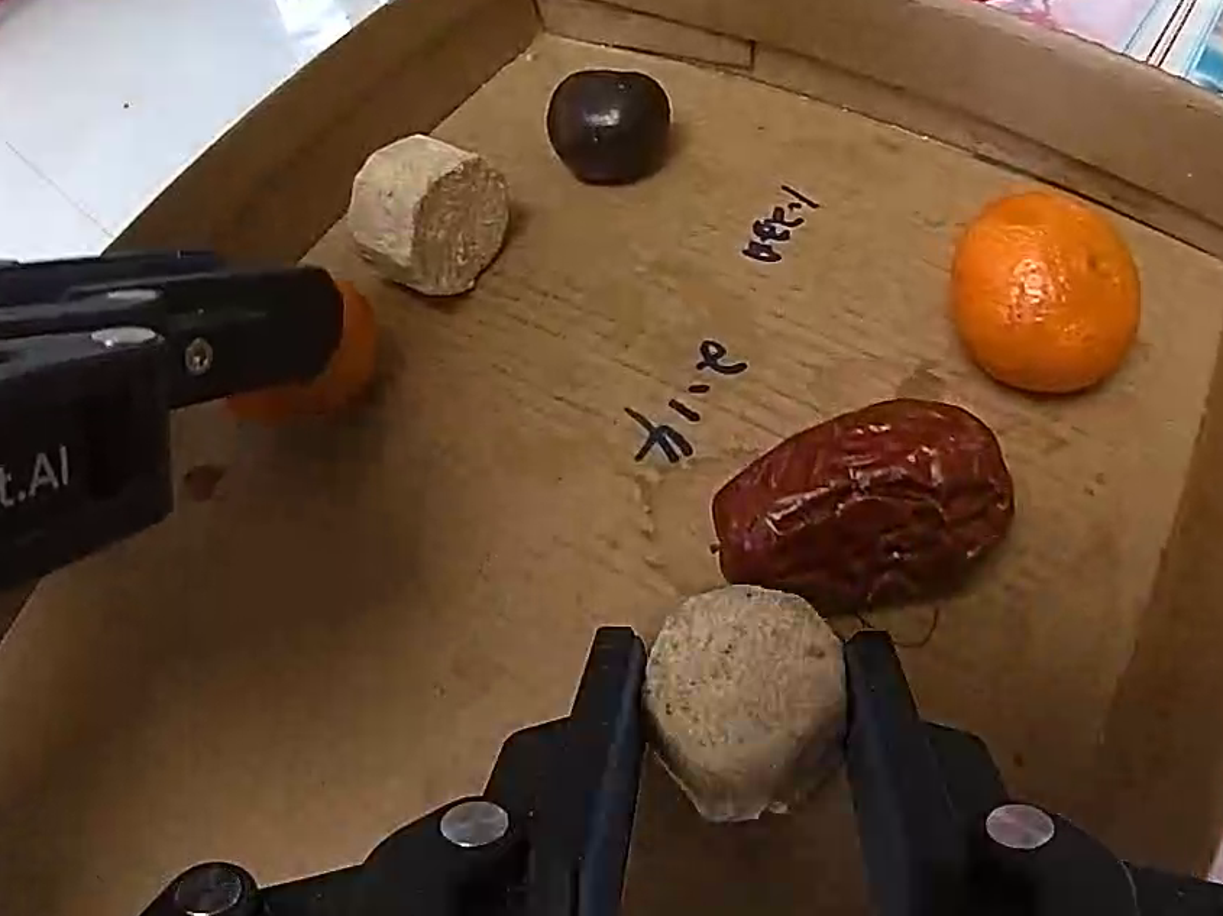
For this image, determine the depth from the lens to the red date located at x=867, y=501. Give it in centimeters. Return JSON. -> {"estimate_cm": 12.2}
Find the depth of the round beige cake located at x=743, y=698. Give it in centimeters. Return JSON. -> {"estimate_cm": 10.7}
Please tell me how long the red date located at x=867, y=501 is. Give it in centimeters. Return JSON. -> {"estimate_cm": 4.4}
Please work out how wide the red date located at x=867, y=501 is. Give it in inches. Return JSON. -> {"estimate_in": 1.2}
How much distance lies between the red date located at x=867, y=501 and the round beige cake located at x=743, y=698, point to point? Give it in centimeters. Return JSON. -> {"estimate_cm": 3.3}
